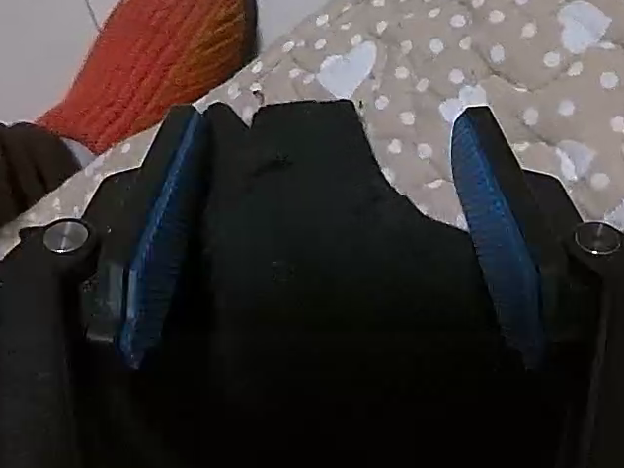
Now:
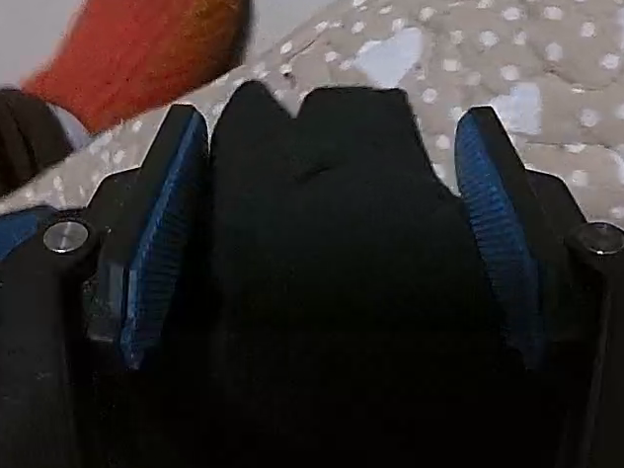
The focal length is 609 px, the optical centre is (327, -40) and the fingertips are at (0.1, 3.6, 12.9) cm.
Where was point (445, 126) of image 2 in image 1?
[399, 131]
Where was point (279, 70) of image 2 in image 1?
[250, 89]
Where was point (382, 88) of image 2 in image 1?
[337, 99]
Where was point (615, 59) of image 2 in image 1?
[556, 57]
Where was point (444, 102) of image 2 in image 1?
[395, 108]
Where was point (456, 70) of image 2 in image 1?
[407, 78]
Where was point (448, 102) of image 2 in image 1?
[398, 108]
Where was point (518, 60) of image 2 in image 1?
[464, 64]
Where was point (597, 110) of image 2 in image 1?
[539, 108]
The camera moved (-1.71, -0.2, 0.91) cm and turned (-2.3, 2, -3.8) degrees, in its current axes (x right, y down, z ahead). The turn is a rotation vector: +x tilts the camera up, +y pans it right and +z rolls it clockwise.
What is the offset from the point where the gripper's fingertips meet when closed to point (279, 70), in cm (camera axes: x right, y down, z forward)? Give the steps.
Same point in image 1: (250, 89)
Lens distortion: small
Corrected for the turn = (250, 89) rotated by (2.3, -2, 3.8) degrees = (221, 58)
Shift in x = 221 - 279 = -58 px
Pixels from centre = 221 - 327 = -106 px
Depth = (focal length · move right - pixels from centre · move ahead) / shift = (609 · (-1.71) - (-106) · 0.91) / (-58) = (-1041.39 - (-96.46)) / (-58) = -944.93 / (-58) = 16.3 cm
Right of the camera = (x - centre x) · depth / focal length = (279 - 327) · 16.3 / 609 = -1.3 cm
Down from the camera = (y - centre y) · depth / focal length = (70 - (-40)) · 16.3 / 609 = 2.9 cm
Offset = (right, down, depth) - fingertips = (-1.3, 2.9, 16.3) - (0.1, 3.6, 12.9) = (-1.4, -0.7, 3.4) cm
Between the fingers? no
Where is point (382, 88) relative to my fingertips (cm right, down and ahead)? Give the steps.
Same point in image 1: (337, 99)
Lens distortion: small
Corrected for the turn = (337, 99) rotated by (2.3, -2, 3.8) degrees = (307, 73)
Shift in x = 307 - 382 = -75 px
Pixels from centre = 307 - 327 = -20 px
Depth = (focal length · move right - pixels from centre · move ahead) / shift = (609 · (-1.71) - (-20) · 0.91) / (-75) = (-1041.39 - (-18.2)) / (-75) = -1023.19 / (-75) = 13.6 cm
Right of the camera = (x - centre x) · depth / focal length = (382 - 327) · 13.6 / 609 = 1.2 cm
Down from the camera = (y - centre y) · depth / focal length = (88 - (-40)) · 13.6 / 609 = 2.9 cm
Offset = (right, down, depth) - fingertips = (1.2, 2.9, 13.6) - (0.1, 3.6, 12.9) = (1.1, -0.7, 0.7) cm
Between the fingers? maybe
